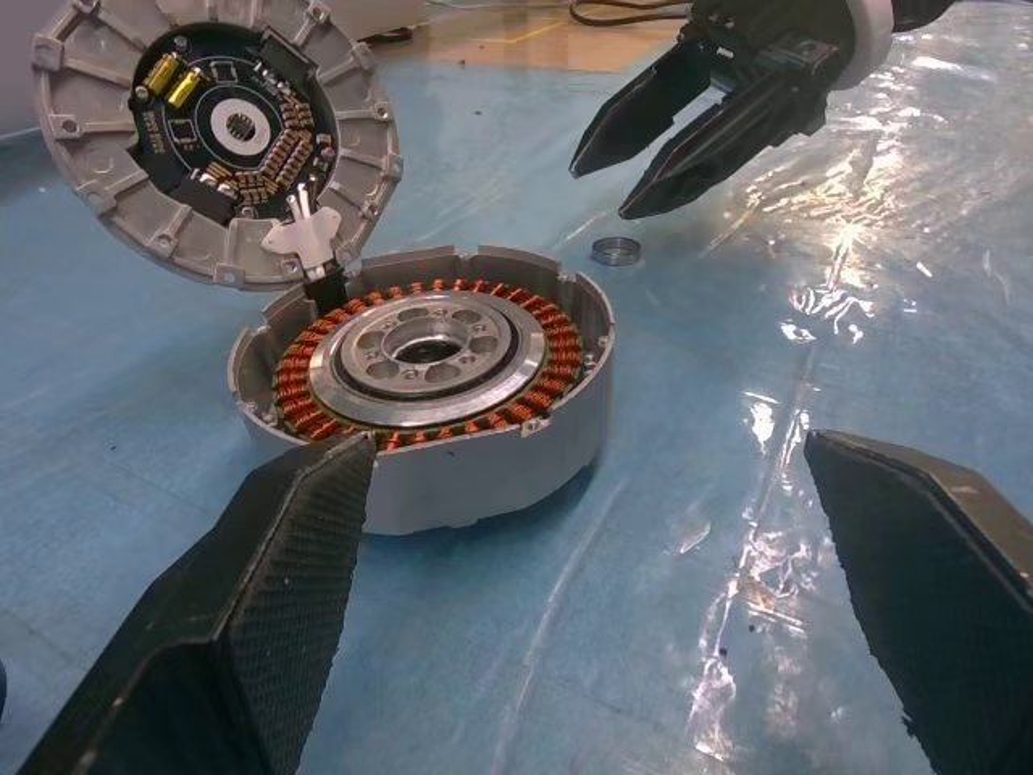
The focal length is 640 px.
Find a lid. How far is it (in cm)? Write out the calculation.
Location: (199, 117)
Edges: (49, 145), (397, 145)
Span in pixels = 397 - 49 = 348 px
Real span: about 7.8 cm
Distance from the camera = focal length * real span / span in pixels = 640 * 7.8 / 348 = 14.3 cm
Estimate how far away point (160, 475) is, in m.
0.17
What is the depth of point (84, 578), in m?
0.15
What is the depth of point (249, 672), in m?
0.06
